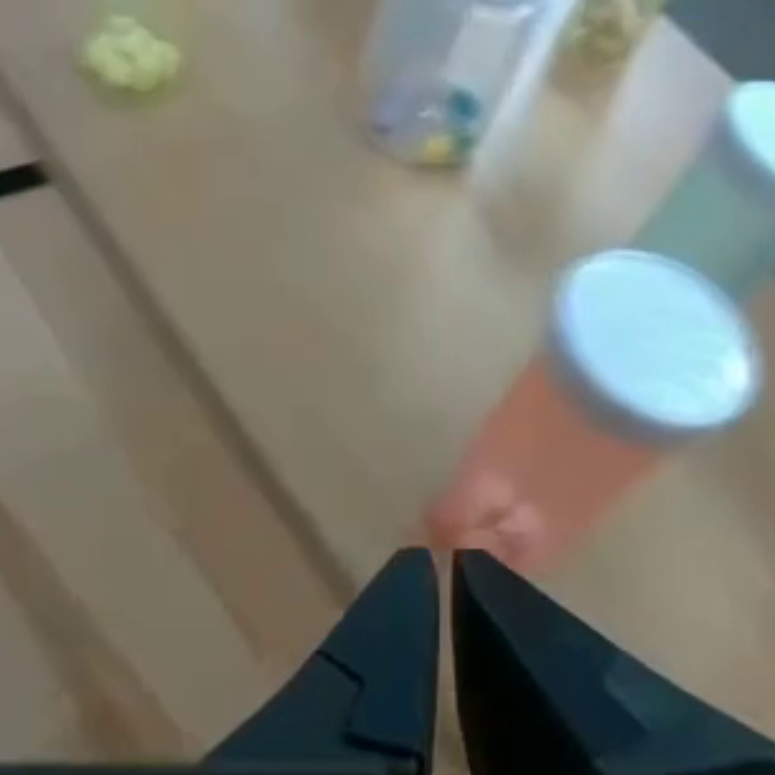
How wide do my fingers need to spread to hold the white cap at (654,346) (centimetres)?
3 cm

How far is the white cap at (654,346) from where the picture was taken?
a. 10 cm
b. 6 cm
a.

